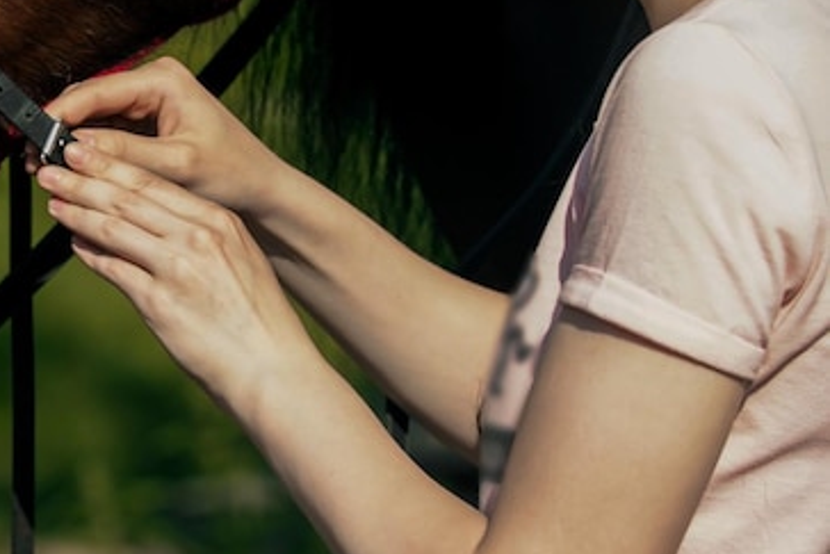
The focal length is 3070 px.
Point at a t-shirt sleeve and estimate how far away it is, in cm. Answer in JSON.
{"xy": [689, 201], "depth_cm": 158.6}
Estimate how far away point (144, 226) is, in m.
1.734
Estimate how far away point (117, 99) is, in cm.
190.2
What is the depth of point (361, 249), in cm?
197.9
